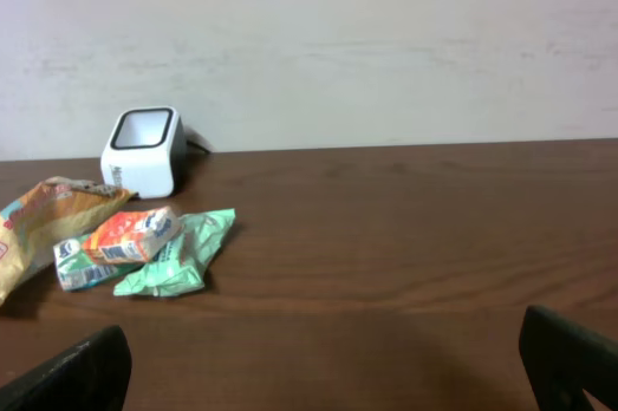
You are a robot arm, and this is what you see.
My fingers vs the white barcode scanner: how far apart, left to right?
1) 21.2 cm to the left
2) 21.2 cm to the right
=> 1
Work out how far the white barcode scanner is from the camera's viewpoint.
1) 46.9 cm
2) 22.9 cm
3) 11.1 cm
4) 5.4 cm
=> 1
